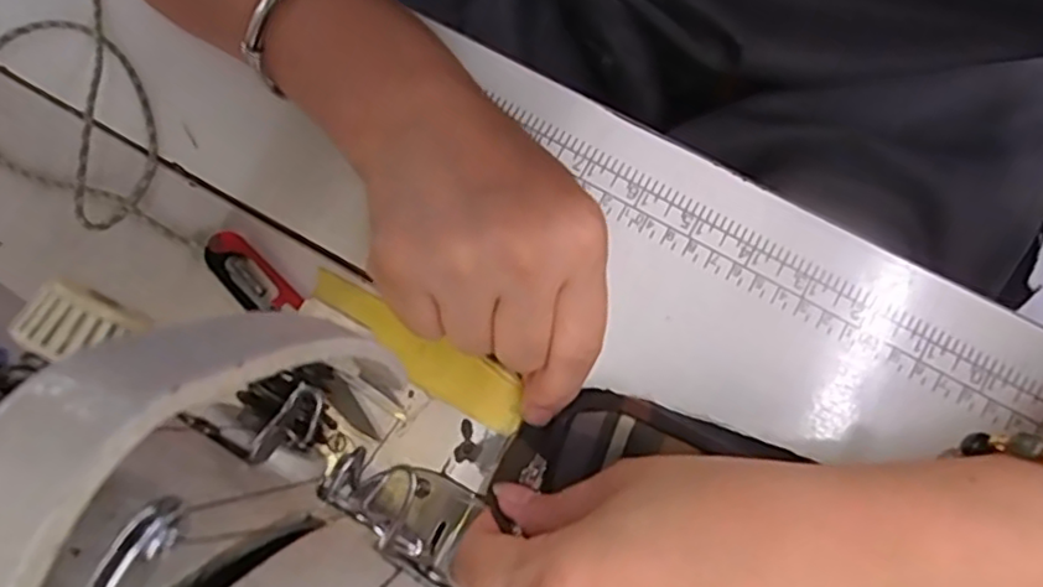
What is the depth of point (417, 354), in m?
0.303
